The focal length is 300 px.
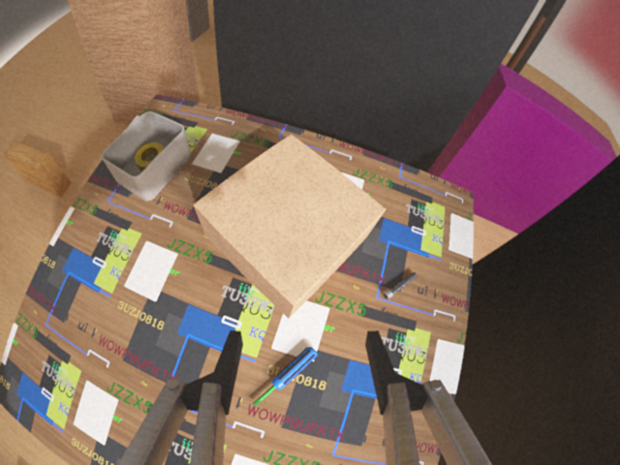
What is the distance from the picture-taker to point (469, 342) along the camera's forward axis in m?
0.667

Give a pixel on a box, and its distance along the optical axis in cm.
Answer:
(288,222), 35.2 cm

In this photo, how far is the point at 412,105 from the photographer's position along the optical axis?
0.723 metres

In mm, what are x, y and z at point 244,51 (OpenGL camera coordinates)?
(-182, 503, -715)

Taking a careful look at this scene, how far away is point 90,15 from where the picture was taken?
35.77 inches

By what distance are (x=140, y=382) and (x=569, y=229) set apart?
30.35 inches

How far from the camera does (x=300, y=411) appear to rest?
338 mm

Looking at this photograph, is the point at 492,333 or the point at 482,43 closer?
the point at 482,43

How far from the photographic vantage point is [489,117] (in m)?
1.098

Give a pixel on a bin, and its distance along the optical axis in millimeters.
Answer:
(160, 167), 418 millimeters

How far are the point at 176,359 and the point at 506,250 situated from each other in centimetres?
74.4

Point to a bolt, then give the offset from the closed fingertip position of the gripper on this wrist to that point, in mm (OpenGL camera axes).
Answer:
[398, 286], offset (132, -30, -291)

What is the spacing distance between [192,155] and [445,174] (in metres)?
1.399

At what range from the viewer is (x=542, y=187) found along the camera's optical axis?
4.221ft

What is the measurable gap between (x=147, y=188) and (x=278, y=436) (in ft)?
1.316

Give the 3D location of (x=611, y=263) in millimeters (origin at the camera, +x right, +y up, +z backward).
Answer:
(487, -51, -306)

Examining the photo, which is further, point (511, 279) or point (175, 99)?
point (511, 279)

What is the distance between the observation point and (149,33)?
3.292 feet

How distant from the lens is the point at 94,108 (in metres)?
1.697

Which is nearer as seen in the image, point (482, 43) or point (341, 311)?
point (341, 311)

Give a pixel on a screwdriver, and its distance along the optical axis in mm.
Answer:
(291, 371), 345 mm
